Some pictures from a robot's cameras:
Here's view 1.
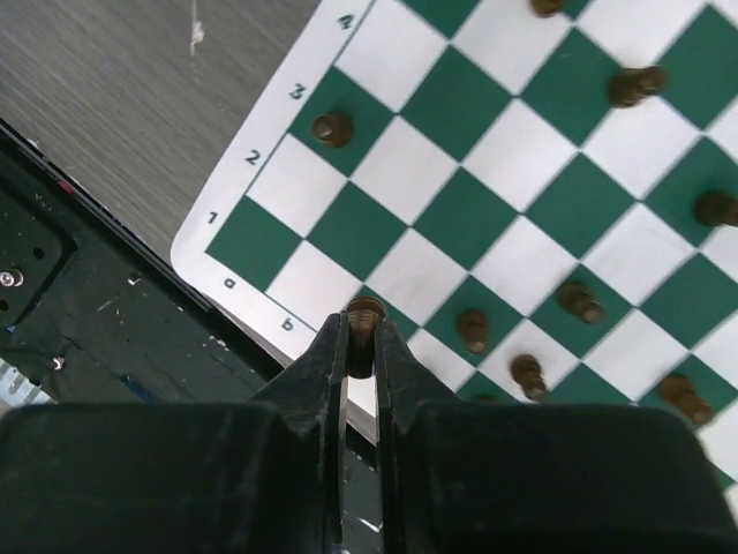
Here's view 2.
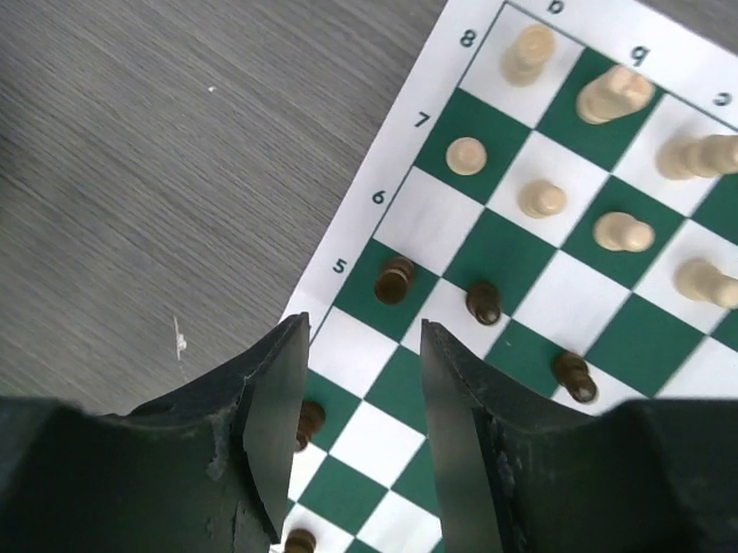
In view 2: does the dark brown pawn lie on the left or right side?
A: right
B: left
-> A
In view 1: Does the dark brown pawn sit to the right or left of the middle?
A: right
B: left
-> A
